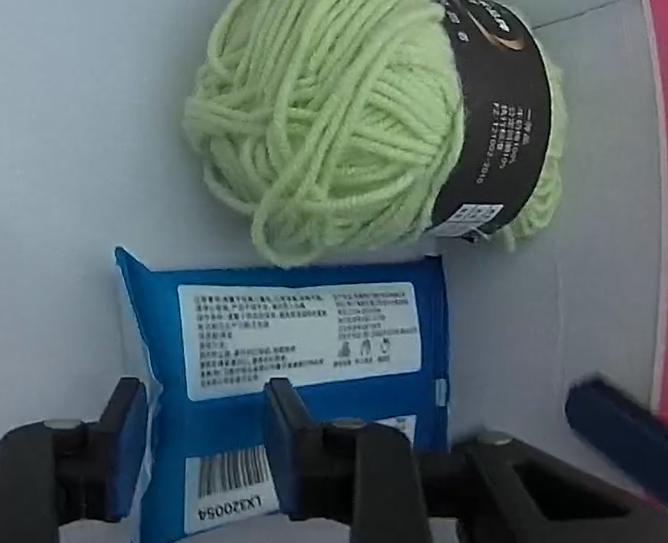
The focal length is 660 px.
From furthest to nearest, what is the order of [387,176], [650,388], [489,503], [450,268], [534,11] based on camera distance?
[450,268]
[534,11]
[650,388]
[387,176]
[489,503]

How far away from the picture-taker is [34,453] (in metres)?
0.09

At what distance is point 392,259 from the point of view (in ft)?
0.72

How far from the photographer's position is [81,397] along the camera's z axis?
164 millimetres

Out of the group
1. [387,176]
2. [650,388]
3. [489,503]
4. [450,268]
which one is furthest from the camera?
[450,268]

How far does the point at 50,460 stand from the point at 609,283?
0.534 feet

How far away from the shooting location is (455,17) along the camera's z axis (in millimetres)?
160

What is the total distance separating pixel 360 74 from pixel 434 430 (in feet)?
0.44

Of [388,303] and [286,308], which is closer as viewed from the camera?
[286,308]

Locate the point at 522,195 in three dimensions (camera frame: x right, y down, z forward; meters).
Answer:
(0.055, -0.021, 0.185)

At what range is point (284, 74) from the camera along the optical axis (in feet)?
0.45

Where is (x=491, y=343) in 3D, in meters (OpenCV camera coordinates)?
(0.054, 0.024, 0.220)

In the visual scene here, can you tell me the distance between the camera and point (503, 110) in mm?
164

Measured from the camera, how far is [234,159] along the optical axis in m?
0.15

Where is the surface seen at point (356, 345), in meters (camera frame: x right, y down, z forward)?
(0.007, 0.022, 0.198)

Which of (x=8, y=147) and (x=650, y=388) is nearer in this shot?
(x=8, y=147)

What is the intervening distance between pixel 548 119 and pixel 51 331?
0.484 feet

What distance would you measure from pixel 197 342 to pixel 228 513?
0.05 metres

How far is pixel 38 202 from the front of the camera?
0.16m

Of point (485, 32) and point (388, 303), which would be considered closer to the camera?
point (485, 32)

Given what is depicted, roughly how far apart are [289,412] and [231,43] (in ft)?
0.28

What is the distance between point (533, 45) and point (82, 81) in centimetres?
12.8

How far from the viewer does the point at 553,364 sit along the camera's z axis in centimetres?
20.0
